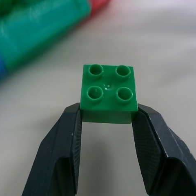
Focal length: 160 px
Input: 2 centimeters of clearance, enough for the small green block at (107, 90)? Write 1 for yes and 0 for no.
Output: 0
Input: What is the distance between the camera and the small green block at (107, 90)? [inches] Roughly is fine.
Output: 4
